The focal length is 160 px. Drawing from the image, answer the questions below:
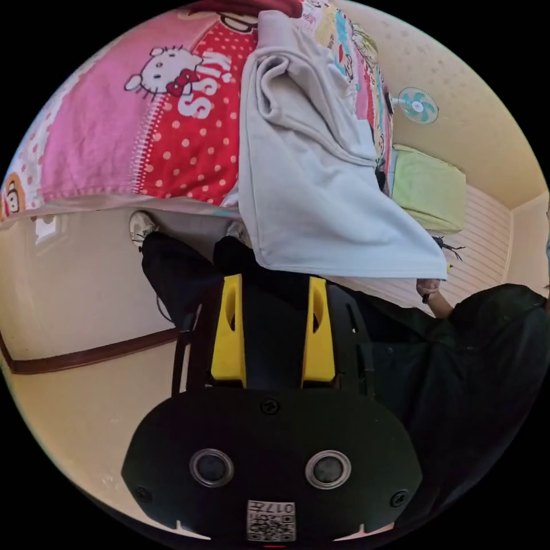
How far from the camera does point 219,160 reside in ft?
0.531

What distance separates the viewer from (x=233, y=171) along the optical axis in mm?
182

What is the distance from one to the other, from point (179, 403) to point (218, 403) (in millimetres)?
16

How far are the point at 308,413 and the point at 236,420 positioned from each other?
0.024 m

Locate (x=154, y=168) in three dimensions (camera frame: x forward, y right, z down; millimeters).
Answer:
(122, -138, -126)

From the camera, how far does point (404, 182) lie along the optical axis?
150.2 cm

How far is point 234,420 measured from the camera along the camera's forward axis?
4.1cm

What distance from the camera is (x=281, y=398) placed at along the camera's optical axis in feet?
0.159

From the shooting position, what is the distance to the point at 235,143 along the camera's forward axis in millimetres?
154

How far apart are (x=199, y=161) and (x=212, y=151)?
0.020 m

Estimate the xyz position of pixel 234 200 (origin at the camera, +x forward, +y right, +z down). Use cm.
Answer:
(21.8, -6.4, -11.9)

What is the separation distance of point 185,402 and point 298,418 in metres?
0.041

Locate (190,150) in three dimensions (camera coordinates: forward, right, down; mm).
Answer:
(132, -99, -147)

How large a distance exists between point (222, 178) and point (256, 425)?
24.4 cm

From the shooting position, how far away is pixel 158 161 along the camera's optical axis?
0.118m

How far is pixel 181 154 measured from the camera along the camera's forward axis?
5.08 inches

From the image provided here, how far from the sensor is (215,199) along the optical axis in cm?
20.7
